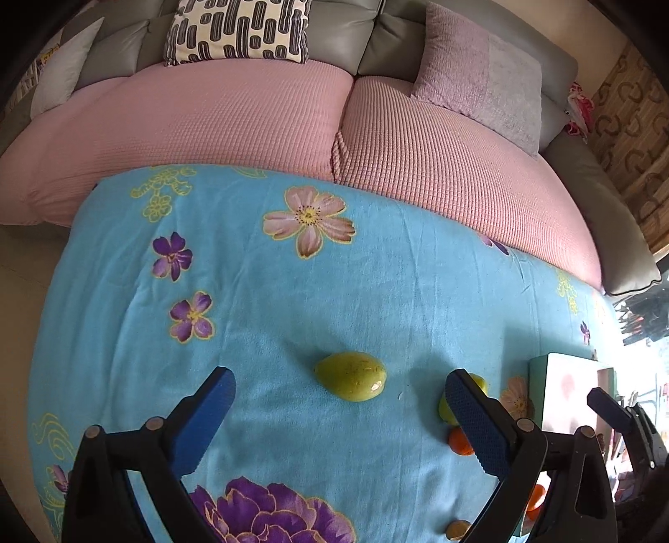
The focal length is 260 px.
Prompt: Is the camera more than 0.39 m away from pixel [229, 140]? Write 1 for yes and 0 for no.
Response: 0

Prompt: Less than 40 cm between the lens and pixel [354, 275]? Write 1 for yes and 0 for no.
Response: 1

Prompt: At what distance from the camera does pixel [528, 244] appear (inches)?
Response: Around 13.6 in.

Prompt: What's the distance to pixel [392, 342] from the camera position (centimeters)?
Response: Around 21.9 cm.

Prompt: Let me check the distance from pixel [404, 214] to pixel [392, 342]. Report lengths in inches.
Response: Around 5.7 in.

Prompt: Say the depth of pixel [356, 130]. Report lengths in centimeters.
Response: Around 37.5 cm.

